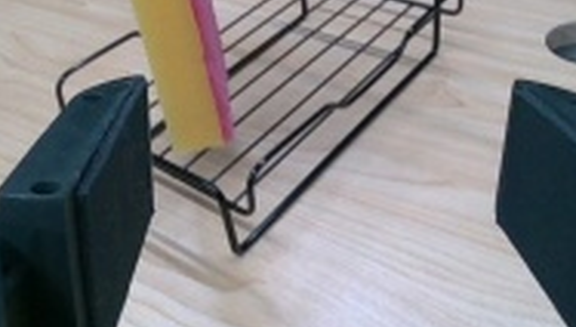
The rack at (321, 63) vs point (466, 223): is the first one farther from the camera? (Y/N)

Y.

How much farther from the camera is point (214, 161) than point (183, 4)? A rough figure will do. Reply in plain English.

Around 4 inches deeper.

Can you see whether point (337, 124) or point (463, 254) is farther from the camera? Reply in plain English.

Point (337, 124) is farther.

